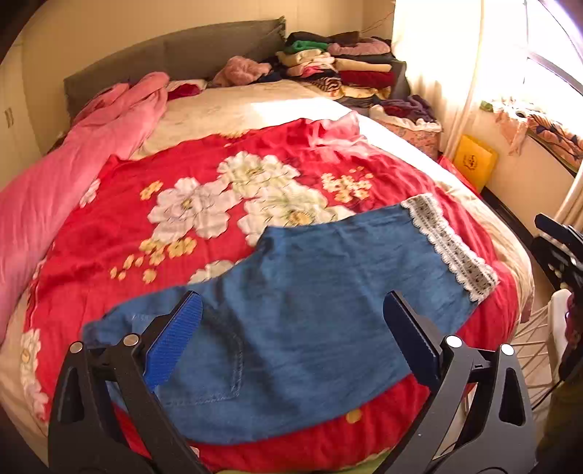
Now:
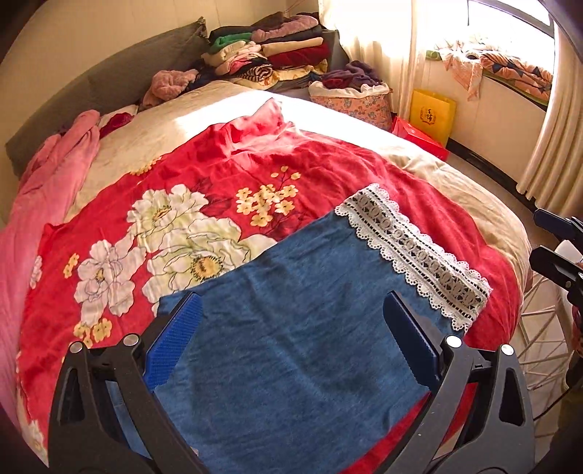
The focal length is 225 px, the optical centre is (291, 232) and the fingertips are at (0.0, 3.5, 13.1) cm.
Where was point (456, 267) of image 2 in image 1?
[476, 259]
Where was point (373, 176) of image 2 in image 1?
[426, 191]
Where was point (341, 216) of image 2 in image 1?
[404, 208]
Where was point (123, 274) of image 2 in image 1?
[215, 208]
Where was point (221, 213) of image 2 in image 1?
[311, 185]
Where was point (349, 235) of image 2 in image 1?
[408, 221]
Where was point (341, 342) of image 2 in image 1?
[400, 285]
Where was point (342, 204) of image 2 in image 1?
[406, 200]
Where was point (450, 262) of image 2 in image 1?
[472, 256]
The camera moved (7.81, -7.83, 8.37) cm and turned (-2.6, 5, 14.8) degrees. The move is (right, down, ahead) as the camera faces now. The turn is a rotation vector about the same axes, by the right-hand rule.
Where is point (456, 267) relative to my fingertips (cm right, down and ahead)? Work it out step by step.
Match in image 1: (476, 259)
Lens distortion: too large to triangulate
Estimated depth ≈ 19.3 cm
Right of the camera ≈ 17.8 cm
Down from the camera ≈ 3.8 cm
From the fingertips = (right, down, depth) − fingertips = (17.8, 3.8, 19.3) − (0.0, 3.5, 13.1) = (17.8, 0.3, 6.2) cm
Between the fingers? no
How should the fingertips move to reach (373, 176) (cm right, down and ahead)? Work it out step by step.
Match in image 1: (426, 191)
Lens distortion: too large to triangulate
Estimated depth ≈ 31.7 cm
Right of the camera ≈ 12.4 cm
Down from the camera ≈ -8.4 cm
From the fingertips = (right, down, depth) − fingertips = (12.4, -8.4, 31.7) − (0.0, 3.5, 13.1) = (12.4, -11.9, 18.6) cm
Between the fingers? no
